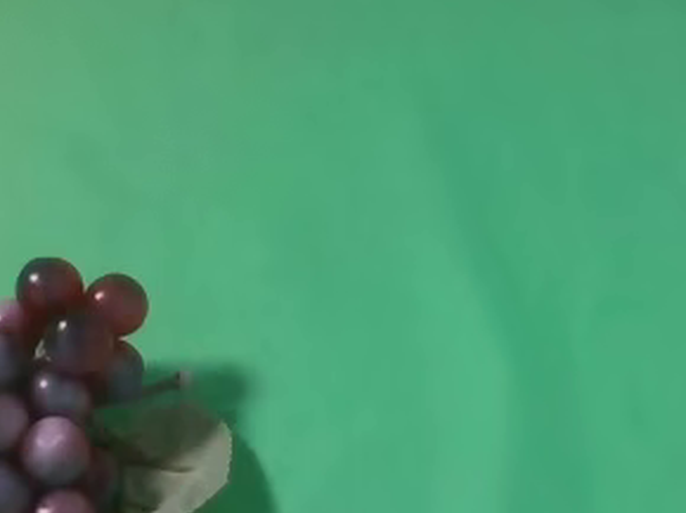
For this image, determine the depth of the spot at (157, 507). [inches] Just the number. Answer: 15.0
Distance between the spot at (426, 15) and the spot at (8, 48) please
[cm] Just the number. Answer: 15.9
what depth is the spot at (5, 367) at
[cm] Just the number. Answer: 37.4
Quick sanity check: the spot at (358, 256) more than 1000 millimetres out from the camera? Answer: no
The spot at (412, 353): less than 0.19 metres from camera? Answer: no
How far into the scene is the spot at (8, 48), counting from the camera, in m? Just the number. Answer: 0.559
